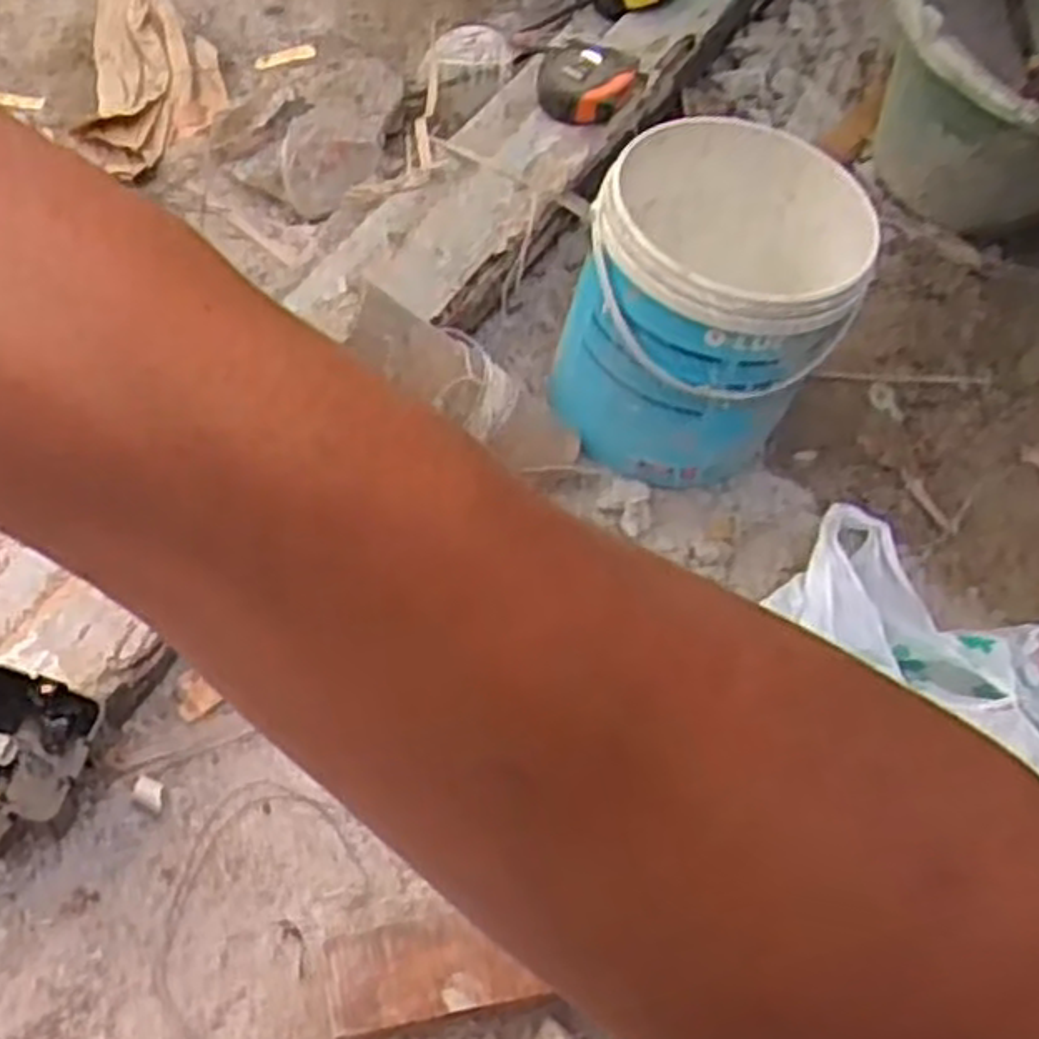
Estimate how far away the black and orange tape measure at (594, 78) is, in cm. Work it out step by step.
Edge pixels: (536, 79), (641, 79)
Real size ≈ 8.4 cm
Apparent size = 641 − 536 = 105 px
Focal length ≈ 1160 px
Depth = focal length × real size / apparent size = 1160 × 8.4 / 105 = 92.8 cm
